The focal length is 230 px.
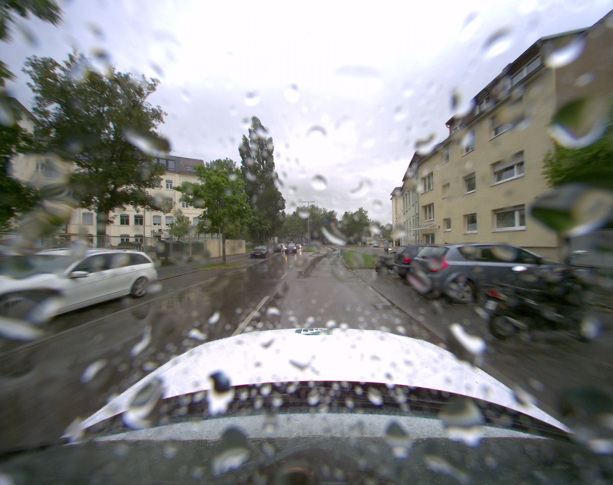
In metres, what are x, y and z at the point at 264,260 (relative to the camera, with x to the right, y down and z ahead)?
(-4.40, 1.78, 21.86)

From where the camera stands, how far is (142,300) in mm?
6770

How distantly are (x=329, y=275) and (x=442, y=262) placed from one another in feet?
18.6

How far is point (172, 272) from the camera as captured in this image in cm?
1212

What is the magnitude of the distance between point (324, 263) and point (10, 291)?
45.2 feet

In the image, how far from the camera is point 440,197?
1864 centimetres

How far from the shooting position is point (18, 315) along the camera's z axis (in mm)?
4018

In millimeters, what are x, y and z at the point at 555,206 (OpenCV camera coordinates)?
(9888, -1387, 9256)

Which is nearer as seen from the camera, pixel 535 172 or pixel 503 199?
pixel 535 172

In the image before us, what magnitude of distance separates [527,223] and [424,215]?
423 inches

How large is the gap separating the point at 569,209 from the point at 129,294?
16419mm

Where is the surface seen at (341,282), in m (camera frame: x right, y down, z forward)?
(1.17, 1.56, 8.77)

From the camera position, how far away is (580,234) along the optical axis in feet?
30.2

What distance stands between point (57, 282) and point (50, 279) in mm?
123

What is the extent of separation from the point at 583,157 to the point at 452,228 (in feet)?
31.7

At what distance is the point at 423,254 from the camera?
22.6ft

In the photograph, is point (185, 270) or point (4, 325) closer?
point (4, 325)

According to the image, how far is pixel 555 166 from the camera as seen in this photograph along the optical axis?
30.2 ft

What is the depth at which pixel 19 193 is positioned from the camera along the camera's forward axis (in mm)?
12196

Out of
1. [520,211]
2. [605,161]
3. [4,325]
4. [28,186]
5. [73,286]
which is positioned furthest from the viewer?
[28,186]

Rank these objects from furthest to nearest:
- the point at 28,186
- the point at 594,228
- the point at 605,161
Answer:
the point at 28,186 → the point at 594,228 → the point at 605,161

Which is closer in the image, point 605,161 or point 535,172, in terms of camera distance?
point 605,161

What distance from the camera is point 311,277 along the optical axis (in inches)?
392
